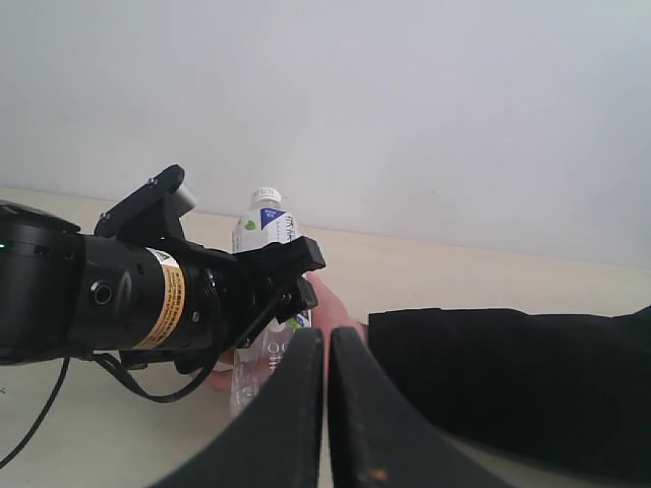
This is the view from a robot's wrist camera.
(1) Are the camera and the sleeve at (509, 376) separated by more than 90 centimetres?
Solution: no
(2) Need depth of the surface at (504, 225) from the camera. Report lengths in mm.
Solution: 709 millimetres
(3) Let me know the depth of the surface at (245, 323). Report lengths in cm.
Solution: 29.3 centimetres
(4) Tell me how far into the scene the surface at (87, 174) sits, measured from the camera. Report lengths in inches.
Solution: 29.6 inches
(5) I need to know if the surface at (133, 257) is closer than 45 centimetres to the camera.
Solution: yes
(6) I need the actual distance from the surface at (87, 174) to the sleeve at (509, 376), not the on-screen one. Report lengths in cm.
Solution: 65.0 centimetres
